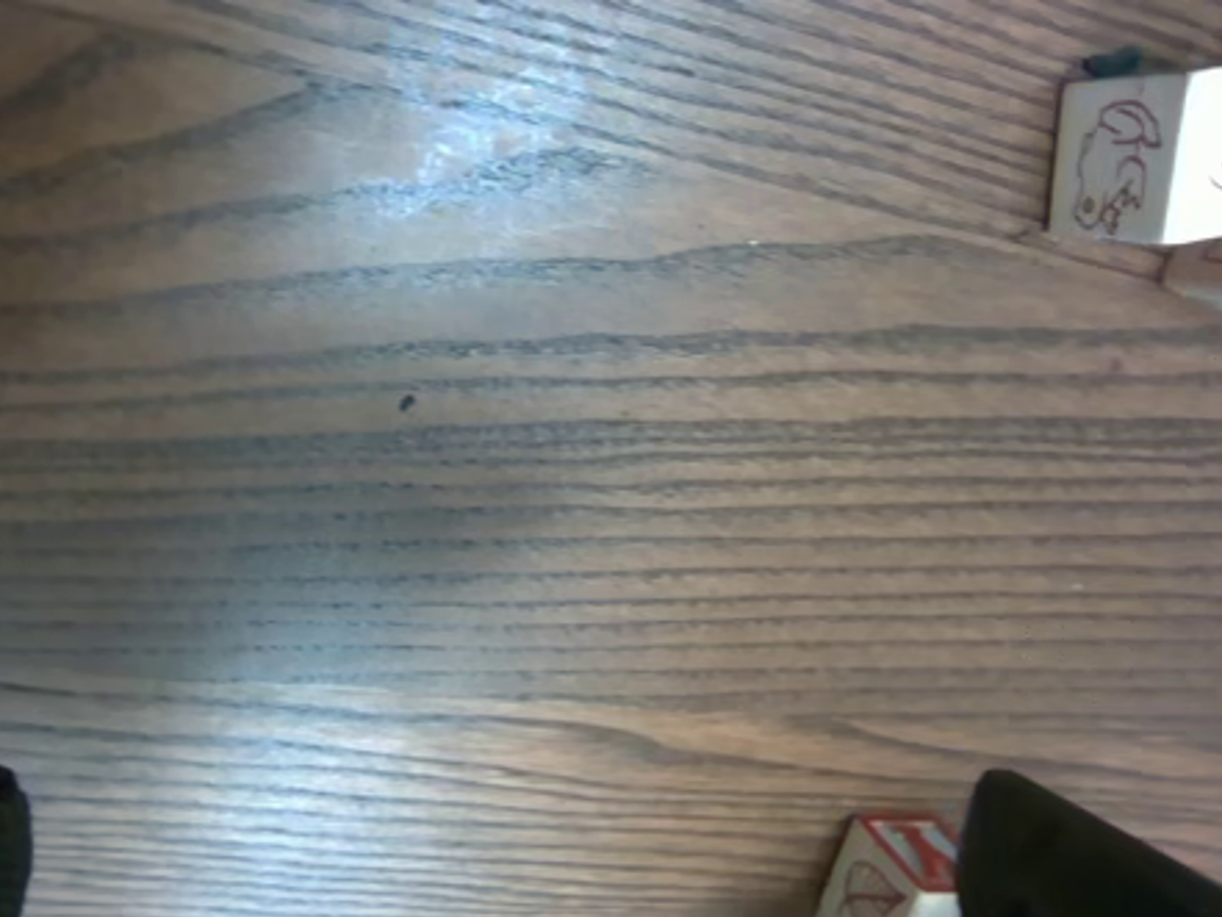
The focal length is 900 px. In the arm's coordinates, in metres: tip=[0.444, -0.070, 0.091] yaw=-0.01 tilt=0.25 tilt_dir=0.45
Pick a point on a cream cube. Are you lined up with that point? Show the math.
Cream cube: at (1181, 142)
Where the gripper would land: (369, 508)
Offset right in the picture ≈ 0.144 m
Offset up in the picture ≈ 0.071 m
Picture right, in the arm's axes = (cos(yaw), sin(yaw)) = (cos(-0.01), sin(-0.01)) = (1.000, -0.010)
Picture up, in the arm's axes = (-sin(yaw), cos(yaw)) = (0.010, 1.000)
Move = offset right * picture right + offset up * picture up = 0.144 * (1.000, -0.010) + 0.071 * (0.010, 1.000) = (0.145, 0.070) m
New position = tip + move = (0.444, -0.070) + (0.145, 0.070) = (0.589, 0.000) m
Distance to move = sqrt(0.145^2 + 0.070^2) = 0.161 m
Lined up (within 0.02 m)? 0.161 >= 0.02, so no
